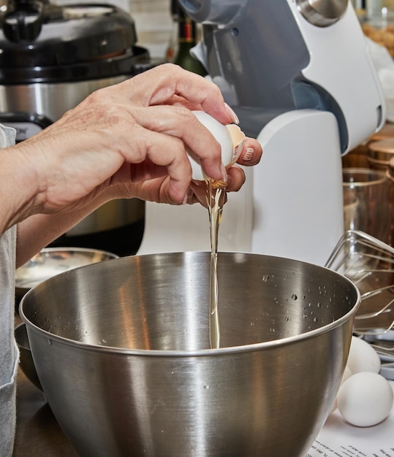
**Which is at less depth: the cracked eggshell or the small metal bowl near (55,265)?**
Between the small metal bowl near (55,265) and the cracked eggshell, the nearer to the camera turns out to be the cracked eggshell.

**how wide is the cracked eggshell, more than 70 millimeters? Reply YES or NO.**
NO.

